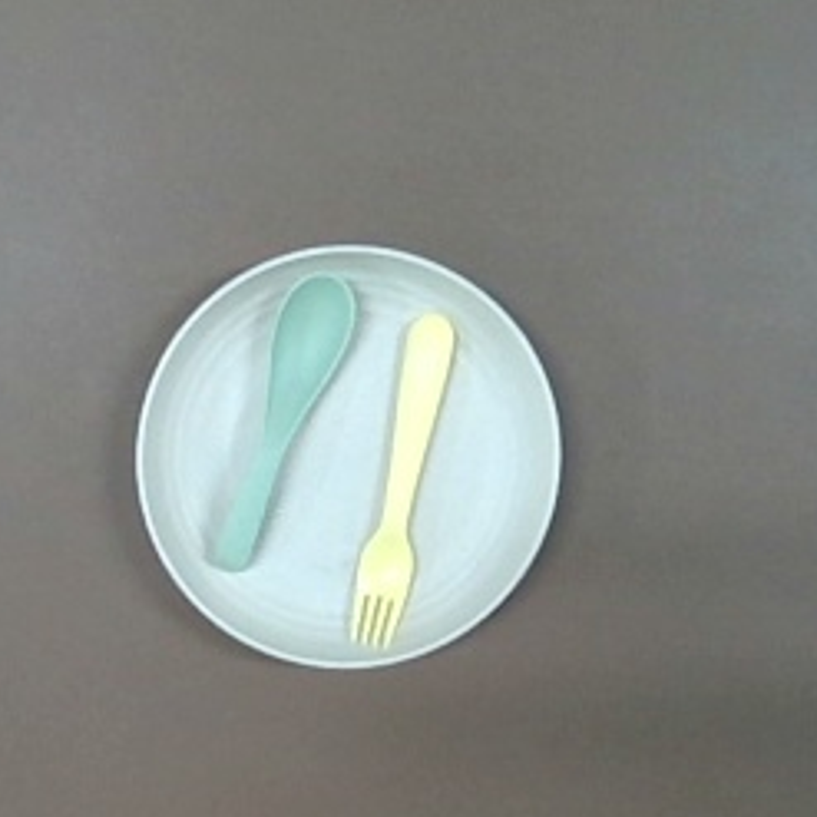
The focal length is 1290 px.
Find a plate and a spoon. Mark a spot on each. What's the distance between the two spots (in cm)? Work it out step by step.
Plate: pixel (487, 501), depth ≈ 62.7 cm
Spoon: pixel (312, 339), depth ≈ 61.1 cm
Difference in the image plane ≈ 11.6 cm
Depth difference = 62.7 − 61.1 = 1.6 cm
Total distance = √(difference in the image plane² + depth difference²) = √(11.6² + 1.6²) = 11.7 cm
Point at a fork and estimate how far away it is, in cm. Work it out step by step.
Position in the image: (428, 345)
Opposite edges: (371, 647), (437, 316)
Size in pixels = √((437 − 371)² + (647 − 316)²) = 338 px
Actual size ≈ 16.3 cm
Distance from the camera = focal length × actual size ÷ size in pixels = 1290 × 16.3 ÷ 338 = 62.2 cm
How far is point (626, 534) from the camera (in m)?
0.63
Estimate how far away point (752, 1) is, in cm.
59.5
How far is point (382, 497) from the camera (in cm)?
63.0
